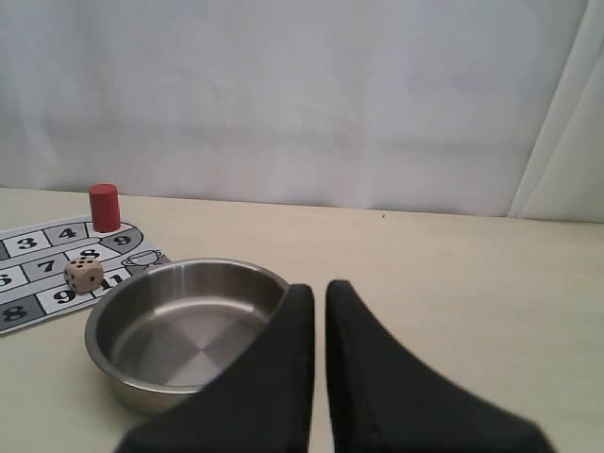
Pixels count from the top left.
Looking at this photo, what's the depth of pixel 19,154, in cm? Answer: 69.9 centimeters
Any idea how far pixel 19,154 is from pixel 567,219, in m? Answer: 0.844 meters
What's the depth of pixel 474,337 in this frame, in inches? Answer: 18.2 inches
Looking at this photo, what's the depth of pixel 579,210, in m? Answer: 0.729 meters
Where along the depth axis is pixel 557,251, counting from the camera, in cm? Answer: 64.5 centimeters
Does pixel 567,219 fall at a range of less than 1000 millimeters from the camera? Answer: yep
